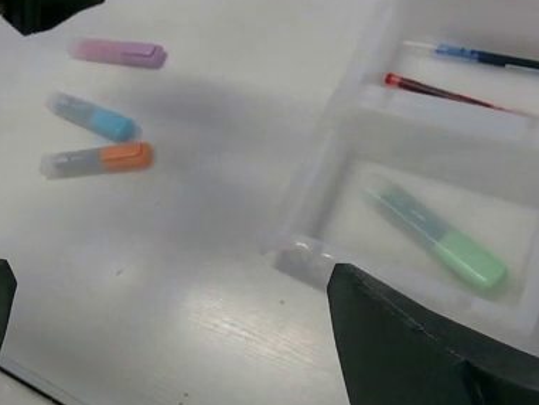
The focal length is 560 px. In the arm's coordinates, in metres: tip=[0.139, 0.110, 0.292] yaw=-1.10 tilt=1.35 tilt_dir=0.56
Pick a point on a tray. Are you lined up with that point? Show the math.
Tray: pixel (490, 138)
Going straight down, the gripper lands at: (331, 403)
Offset right in the image ~ 0.124 m
Offset up in the image ~ 0.142 m
Image right, in the arm's axes = (cos(yaw), sin(yaw)) = (cos(-1.10), sin(-1.10)) = (0.454, -0.891)
Image up, in the arm's axes = (-sin(yaw), cos(yaw)) = (0.891, 0.454)
Move = offset right * image right + offset up * image up = 0.124 * (0.454, -0.891) + 0.142 * (0.891, 0.454) = (0.183, -0.046) m
New position = tip + move = (0.139, 0.110) + (0.183, -0.046) = (0.322, 0.064) m
Distance to move = sqrt(0.183**2 + (-0.046)**2) = 0.189 m
Lined up (within 0.02 m)? 0.189 >= 0.02, so no
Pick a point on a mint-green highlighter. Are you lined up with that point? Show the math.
Mint-green highlighter: pixel (439, 241)
Going straight down, the gripper lands at: (331, 403)
Offset right in the image ~ 0.088 m
Offset up in the image ~ 0.106 m
Image right, in the arm's axes = (cos(yaw), sin(yaw)) = (cos(-1.10), sin(-1.10)) = (0.454, -0.891)
Image up, in the arm's axes = (-sin(yaw), cos(yaw)) = (0.891, 0.454)
Move = offset right * image right + offset up * image up = 0.088 * (0.454, -0.891) + 0.106 * (0.891, 0.454) = (0.134, -0.030) m
New position = tip + move = (0.139, 0.110) + (0.134, -0.030) = (0.273, 0.080) m
Distance to move = sqrt(0.134**2 + (-0.030)**2) = 0.137 m
Lined up (within 0.02 m)? 0.137 >= 0.02, so no
